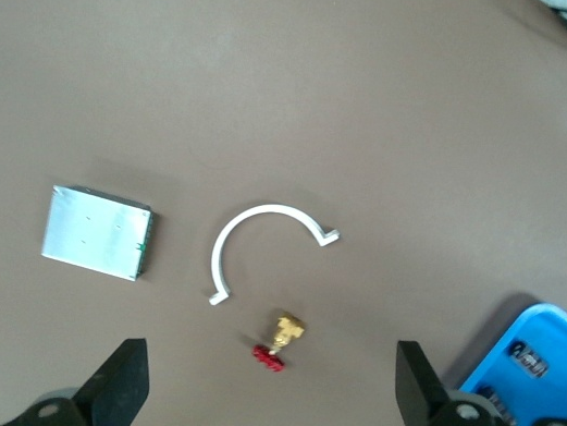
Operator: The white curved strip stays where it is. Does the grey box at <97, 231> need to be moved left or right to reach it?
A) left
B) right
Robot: B)
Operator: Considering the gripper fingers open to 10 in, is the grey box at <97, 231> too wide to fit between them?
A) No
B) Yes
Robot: A)
